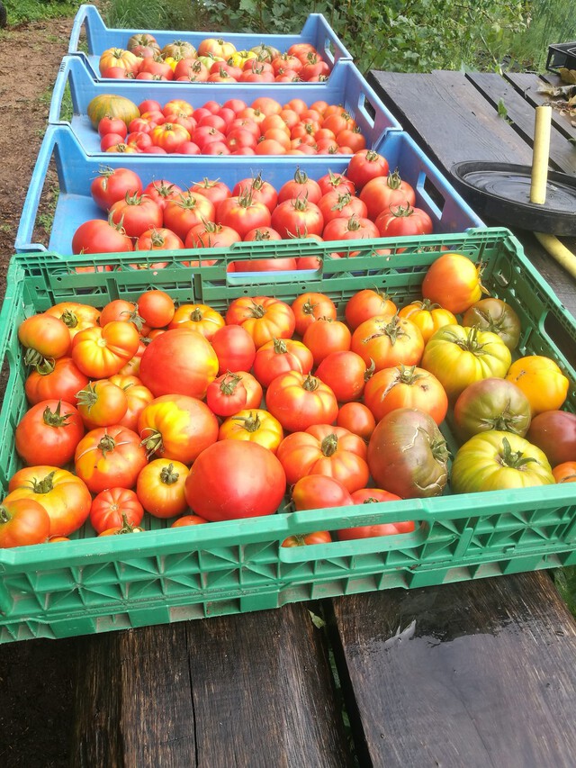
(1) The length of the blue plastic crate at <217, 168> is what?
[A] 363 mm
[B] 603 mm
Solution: [B] 603 mm
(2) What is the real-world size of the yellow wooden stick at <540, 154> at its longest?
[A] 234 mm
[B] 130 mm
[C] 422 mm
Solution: [B] 130 mm
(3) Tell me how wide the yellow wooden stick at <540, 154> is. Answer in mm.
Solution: 20 mm
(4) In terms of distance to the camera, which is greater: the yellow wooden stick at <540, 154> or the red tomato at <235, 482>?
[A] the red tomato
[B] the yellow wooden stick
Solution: [B] the yellow wooden stick
